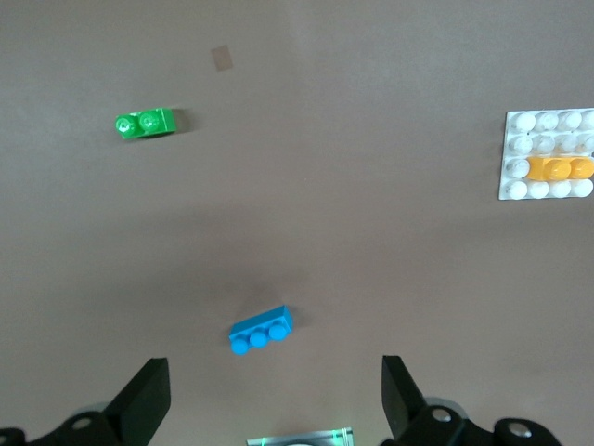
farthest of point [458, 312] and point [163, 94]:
Point [458, 312].
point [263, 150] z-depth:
0.524 m.
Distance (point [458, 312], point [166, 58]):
0.593 m.
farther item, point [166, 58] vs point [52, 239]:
Point [52, 239].
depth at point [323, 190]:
0.540 m.
